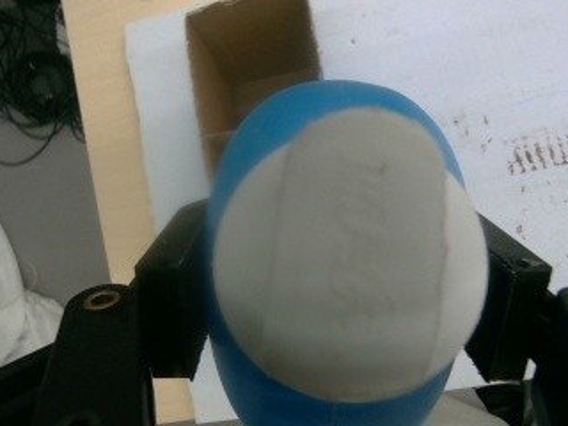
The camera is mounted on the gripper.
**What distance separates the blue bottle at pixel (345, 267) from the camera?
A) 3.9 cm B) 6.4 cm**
B

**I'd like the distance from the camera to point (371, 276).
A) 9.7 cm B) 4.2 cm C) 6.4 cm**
C

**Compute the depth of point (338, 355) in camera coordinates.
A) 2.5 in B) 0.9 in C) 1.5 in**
A

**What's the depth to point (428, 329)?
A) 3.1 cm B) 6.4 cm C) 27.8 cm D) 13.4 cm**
B

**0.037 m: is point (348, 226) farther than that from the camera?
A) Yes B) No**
A

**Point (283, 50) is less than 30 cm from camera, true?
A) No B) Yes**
A

